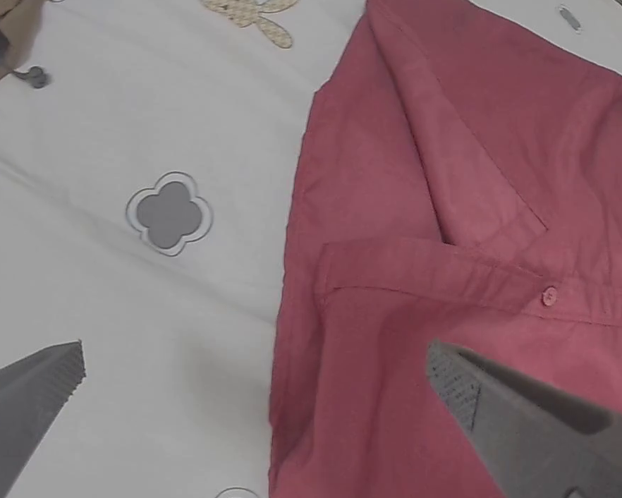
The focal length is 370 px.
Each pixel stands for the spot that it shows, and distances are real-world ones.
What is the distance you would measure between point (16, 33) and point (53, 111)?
7.4cm

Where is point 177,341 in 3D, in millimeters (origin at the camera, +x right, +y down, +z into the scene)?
(-65, 48, 177)

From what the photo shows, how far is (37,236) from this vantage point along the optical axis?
0.548 feet

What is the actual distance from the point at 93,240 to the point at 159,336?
0.062m

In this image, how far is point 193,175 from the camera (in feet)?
0.648

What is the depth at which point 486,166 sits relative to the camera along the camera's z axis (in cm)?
23.4

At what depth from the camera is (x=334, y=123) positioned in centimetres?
21.6

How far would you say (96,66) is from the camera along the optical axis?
0.195 metres

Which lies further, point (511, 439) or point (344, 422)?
point (344, 422)

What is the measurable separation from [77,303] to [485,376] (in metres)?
0.180

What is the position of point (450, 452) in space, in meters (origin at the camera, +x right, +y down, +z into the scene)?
(0.076, 0.110, 0.186)

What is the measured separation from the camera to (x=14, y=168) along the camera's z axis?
169mm

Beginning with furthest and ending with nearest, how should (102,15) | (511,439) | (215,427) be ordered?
(102,15)
(215,427)
(511,439)

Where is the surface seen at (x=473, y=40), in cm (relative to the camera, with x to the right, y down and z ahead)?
(14.3, -16.6, 26.7)

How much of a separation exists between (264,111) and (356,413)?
0.581 ft

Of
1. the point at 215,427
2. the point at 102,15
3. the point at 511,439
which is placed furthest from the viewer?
the point at 102,15

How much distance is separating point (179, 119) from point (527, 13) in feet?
1.287

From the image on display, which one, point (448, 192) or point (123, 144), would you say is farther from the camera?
point (448, 192)

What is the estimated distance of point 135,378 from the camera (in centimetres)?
16.9

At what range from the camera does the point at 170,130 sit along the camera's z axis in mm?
200

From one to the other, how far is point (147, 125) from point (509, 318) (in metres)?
0.245

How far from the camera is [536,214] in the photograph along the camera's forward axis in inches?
9.28
